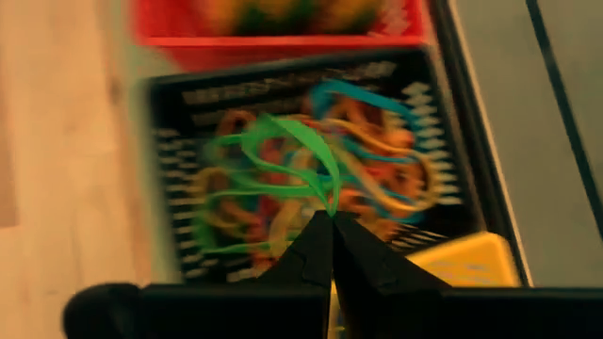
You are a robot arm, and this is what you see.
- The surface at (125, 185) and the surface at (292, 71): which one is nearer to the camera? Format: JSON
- {"result": "surface at (292, 71)"}
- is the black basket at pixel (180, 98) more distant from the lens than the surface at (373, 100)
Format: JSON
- {"result": false}
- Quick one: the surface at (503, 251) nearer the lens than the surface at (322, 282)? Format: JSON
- {"result": false}
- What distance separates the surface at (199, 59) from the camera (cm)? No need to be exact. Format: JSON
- {"result_cm": 16}
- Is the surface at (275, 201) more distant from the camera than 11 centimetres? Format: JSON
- {"result": true}
